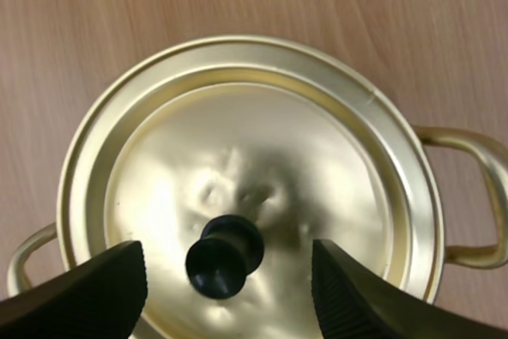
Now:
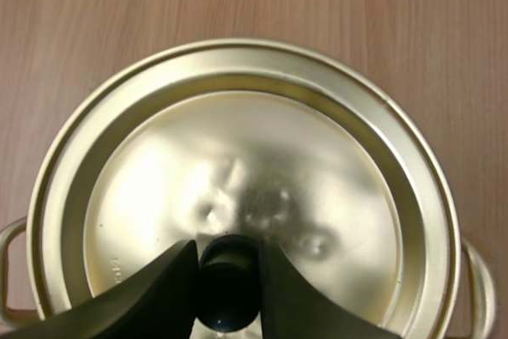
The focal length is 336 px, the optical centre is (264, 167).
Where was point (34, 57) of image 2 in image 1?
out of view
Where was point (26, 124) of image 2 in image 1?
[22, 141]
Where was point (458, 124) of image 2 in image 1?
out of view
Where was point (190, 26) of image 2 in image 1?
out of view
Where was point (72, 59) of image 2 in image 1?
[35, 60]
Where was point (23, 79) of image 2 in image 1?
[0, 96]
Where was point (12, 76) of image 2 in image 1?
out of view
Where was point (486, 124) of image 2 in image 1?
out of view
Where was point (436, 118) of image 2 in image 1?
out of view
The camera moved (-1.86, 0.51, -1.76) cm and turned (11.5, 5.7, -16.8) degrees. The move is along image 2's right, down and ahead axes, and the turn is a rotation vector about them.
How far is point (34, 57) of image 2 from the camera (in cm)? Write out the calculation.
In image 1: out of view, so can't triangulate
Depth by eye ≈ 26.1 cm
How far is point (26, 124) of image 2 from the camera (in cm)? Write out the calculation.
In image 1: (22, 141)
Lens distortion: small
Corrected for the turn = (22, 141) rotated by (-11.5, -5.7, 16.8) degrees = (-18, 130)
Shift in x = -18 - 26 = -44 px
Pixels from centre = -18 - 264 = -282 px
Depth = (focal length · move right - pixels from centre · move ahead) / shift = (336 · (-1.86) - (-282) · (-1.76)) / (-44) = (-624.96 - 496.32) / (-44) = -1121.28 / (-44) = 25.5 cm
